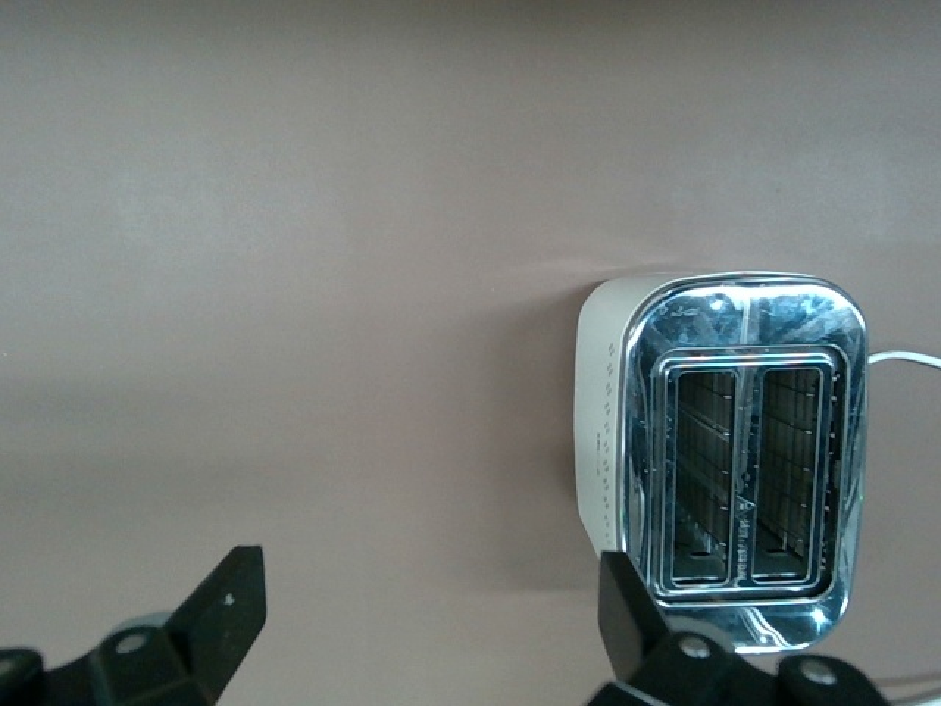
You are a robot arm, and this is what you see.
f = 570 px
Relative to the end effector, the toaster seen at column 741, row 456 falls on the right.
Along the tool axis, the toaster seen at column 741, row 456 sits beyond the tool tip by 188mm.
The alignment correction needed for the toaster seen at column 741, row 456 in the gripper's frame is 181mm to the right and 26mm down.
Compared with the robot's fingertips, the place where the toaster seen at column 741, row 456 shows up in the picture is higher.
